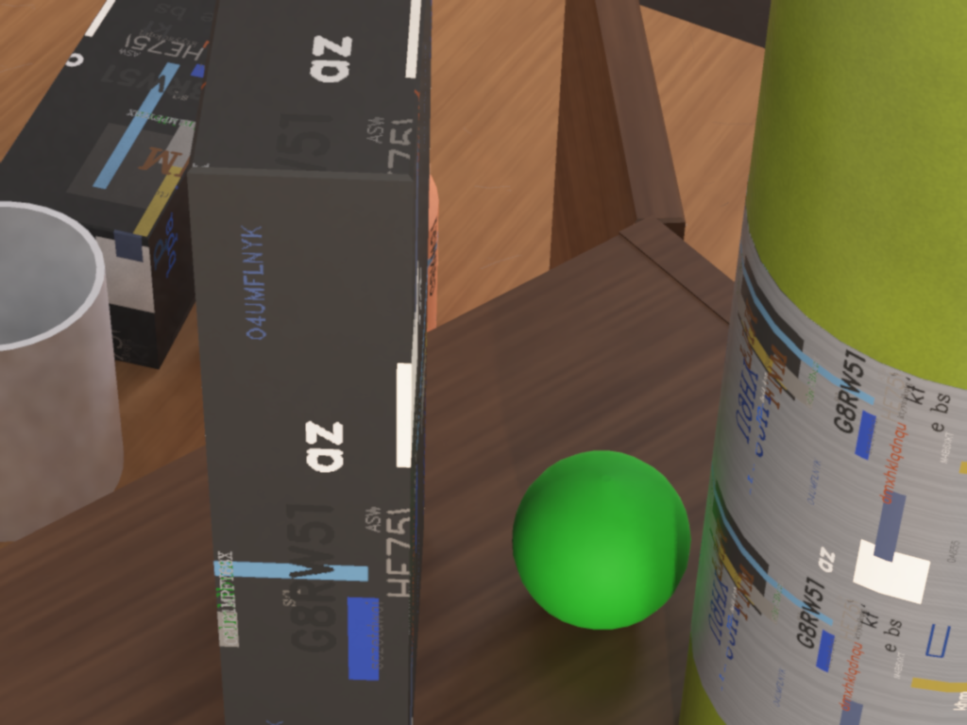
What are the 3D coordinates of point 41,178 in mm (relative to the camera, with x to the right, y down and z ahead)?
(-177, -74, 1033)

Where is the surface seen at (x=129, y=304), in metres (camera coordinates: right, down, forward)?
(-0.142, -0.023, 1.037)

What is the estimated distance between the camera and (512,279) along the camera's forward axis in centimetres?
110.5

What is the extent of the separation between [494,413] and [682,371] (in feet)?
0.163

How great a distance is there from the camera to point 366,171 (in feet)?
1.361

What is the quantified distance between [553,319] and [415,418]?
0.178 m

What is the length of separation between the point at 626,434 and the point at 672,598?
0.053 meters

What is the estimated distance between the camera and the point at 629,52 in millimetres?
736

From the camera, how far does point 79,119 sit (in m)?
1.061

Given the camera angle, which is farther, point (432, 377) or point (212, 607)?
point (432, 377)

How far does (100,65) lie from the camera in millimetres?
1087

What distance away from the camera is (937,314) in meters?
0.410

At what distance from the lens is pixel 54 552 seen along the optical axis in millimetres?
594

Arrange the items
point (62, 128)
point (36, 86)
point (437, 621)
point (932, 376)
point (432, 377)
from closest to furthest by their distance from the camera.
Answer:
point (932, 376), point (437, 621), point (432, 377), point (62, 128), point (36, 86)

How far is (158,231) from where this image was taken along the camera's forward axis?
102.0cm

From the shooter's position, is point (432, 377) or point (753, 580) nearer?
point (753, 580)

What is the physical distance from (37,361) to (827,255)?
1.826 ft
